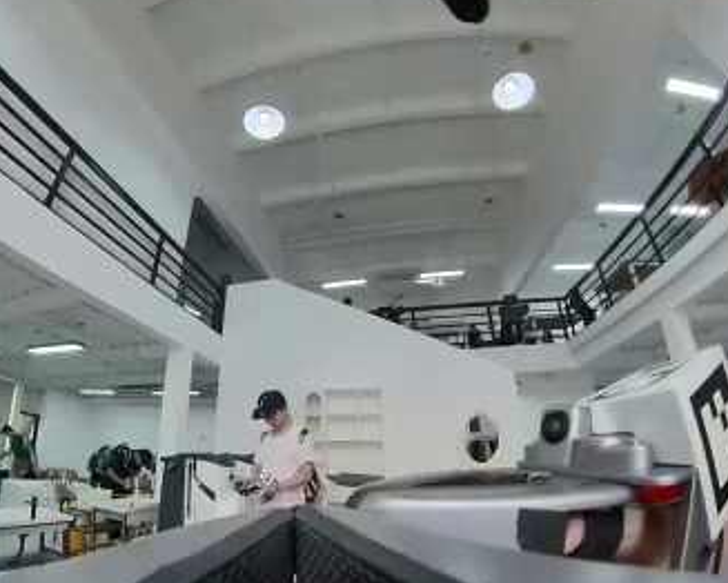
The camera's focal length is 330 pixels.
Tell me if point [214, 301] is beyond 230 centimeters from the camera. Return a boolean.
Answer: True
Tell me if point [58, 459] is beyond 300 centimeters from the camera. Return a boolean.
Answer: True
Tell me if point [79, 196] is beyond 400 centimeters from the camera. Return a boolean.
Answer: False
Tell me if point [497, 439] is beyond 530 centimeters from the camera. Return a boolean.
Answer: False
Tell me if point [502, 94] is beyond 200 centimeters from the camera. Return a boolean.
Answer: True
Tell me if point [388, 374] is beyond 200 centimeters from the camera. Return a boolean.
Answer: True
